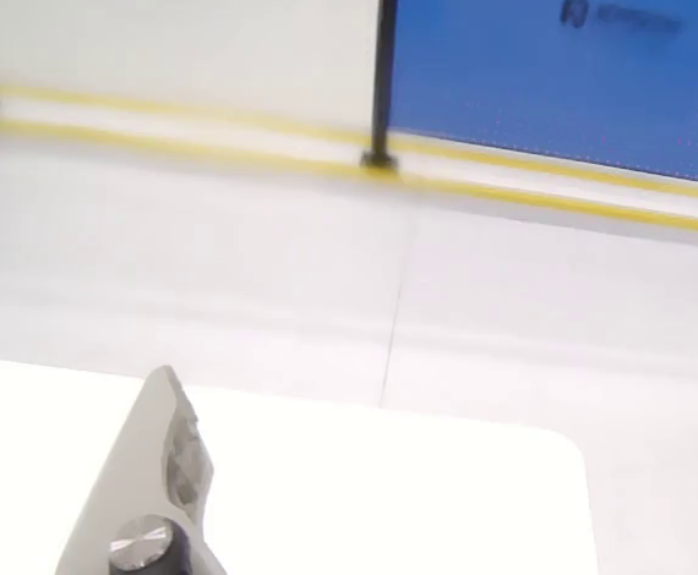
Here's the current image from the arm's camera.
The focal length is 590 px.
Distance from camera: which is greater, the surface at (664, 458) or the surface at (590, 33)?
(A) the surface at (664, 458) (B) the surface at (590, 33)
(B) the surface at (590, 33)
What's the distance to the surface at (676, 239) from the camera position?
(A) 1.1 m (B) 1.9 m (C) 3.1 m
(B) 1.9 m
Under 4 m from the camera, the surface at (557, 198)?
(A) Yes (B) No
(A) Yes
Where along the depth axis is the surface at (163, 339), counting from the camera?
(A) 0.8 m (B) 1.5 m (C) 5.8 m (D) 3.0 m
(B) 1.5 m
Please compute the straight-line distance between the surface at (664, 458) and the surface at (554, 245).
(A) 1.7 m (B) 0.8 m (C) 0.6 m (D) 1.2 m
(B) 0.8 m
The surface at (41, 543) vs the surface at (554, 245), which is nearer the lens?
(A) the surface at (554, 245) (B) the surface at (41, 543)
(B) the surface at (41, 543)
